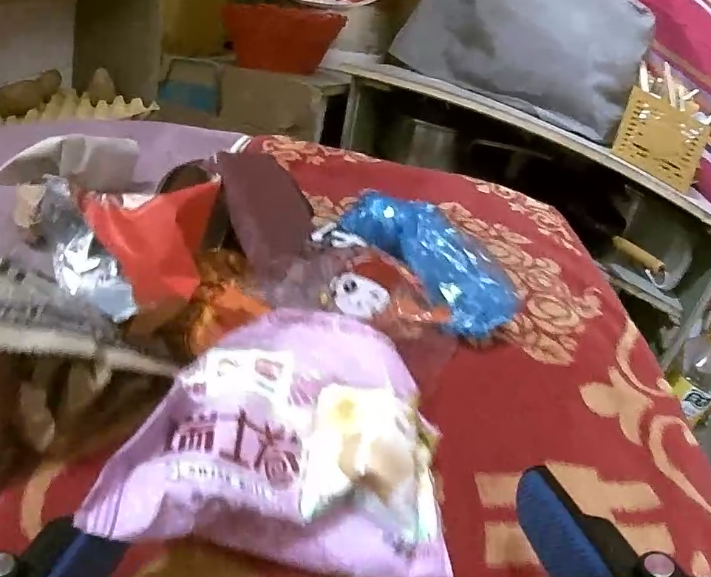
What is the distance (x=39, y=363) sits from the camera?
117 mm

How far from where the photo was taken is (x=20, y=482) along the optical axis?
0.118 metres

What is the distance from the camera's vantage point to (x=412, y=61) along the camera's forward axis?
2.919 ft

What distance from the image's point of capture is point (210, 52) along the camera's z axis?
0.873m

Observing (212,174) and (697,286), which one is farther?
(697,286)

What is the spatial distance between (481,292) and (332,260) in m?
0.100

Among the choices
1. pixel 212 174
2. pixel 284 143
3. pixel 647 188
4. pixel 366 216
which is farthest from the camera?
pixel 647 188

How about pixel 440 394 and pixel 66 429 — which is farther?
pixel 440 394

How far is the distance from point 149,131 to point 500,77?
24.92 inches

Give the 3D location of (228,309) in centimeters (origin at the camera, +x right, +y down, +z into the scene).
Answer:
(-5.3, 0.8, 18.5)

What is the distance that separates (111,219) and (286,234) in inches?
3.70

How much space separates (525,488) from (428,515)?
0.116 feet

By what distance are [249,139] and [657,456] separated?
1.386 ft

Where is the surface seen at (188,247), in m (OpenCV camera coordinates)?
(-0.068, -0.018, 0.179)

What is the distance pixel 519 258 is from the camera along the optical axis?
0.342 metres

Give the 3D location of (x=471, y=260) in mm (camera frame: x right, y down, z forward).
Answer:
(64, -16, 244)

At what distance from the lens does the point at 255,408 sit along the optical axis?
11.0 cm

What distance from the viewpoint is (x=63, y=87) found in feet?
2.553

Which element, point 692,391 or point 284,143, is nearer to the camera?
point 284,143

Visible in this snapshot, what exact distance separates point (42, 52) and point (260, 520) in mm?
1009

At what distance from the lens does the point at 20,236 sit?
0.767ft

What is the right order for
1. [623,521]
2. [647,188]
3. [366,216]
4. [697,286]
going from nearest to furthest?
[623,521] → [366,216] → [647,188] → [697,286]

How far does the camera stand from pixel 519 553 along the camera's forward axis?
0.138 metres
